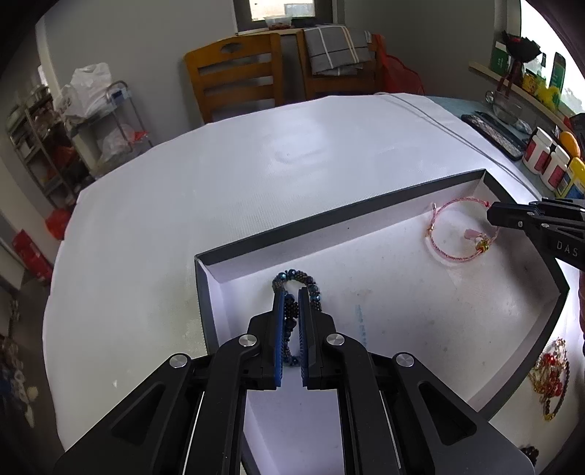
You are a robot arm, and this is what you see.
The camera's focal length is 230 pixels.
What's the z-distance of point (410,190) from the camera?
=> 16 cm
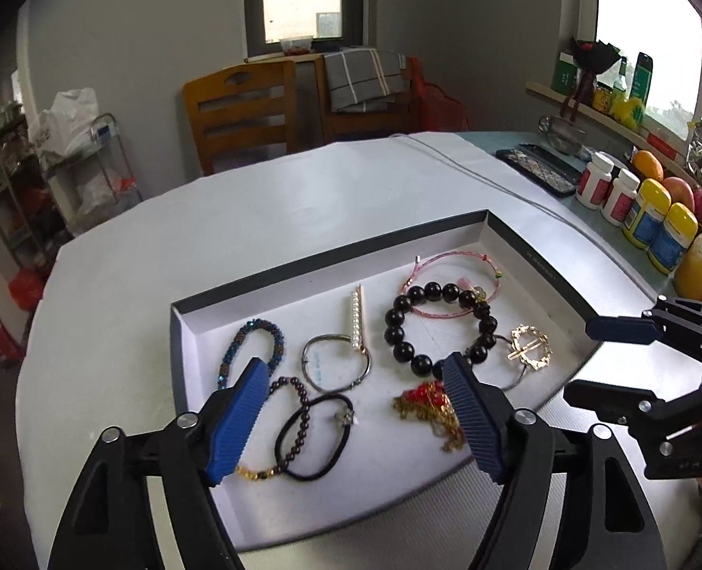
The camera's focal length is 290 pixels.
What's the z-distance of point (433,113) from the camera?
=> 95 cm
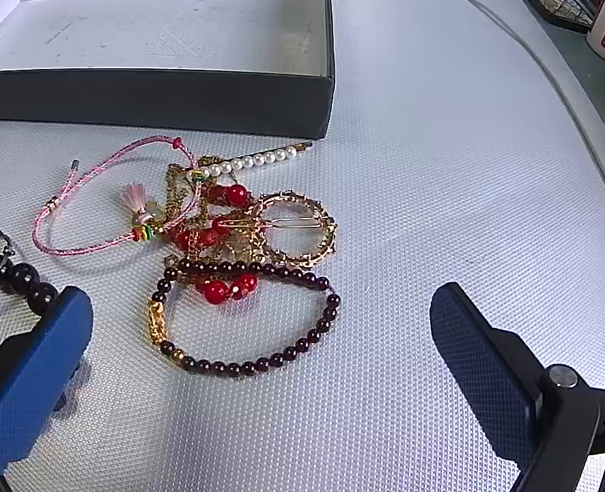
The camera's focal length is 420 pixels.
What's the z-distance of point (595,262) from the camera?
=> 19 cm
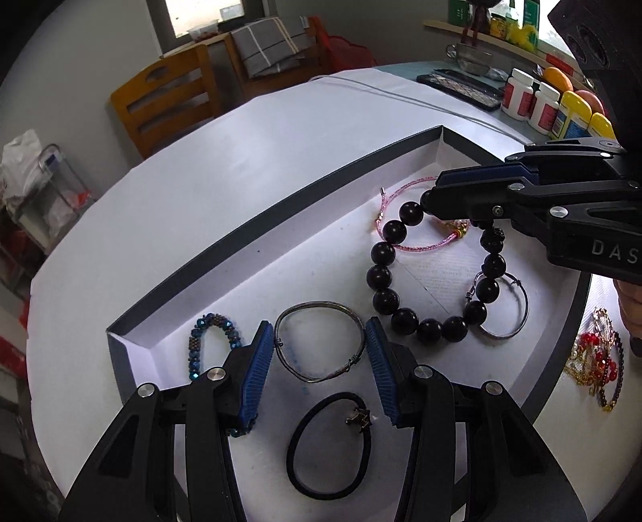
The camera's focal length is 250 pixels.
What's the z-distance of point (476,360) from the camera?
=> 11 cm
